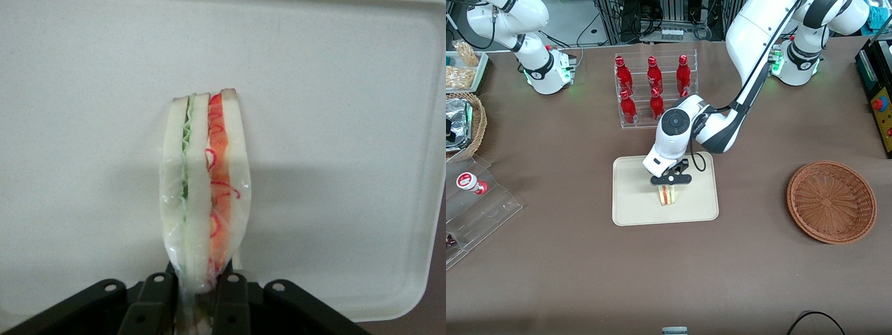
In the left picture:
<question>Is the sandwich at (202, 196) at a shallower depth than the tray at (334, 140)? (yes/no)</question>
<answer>Yes</answer>
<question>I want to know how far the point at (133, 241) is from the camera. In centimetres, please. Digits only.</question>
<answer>21.5</answer>
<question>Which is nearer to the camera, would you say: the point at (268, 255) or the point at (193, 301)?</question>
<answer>point at (193, 301)</answer>
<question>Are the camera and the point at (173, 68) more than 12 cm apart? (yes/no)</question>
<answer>Yes</answer>
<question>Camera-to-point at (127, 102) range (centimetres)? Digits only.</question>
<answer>19.5</answer>
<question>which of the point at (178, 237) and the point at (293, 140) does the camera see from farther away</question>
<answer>point at (293, 140)</answer>
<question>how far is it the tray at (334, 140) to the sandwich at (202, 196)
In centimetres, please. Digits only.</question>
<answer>13.7</answer>
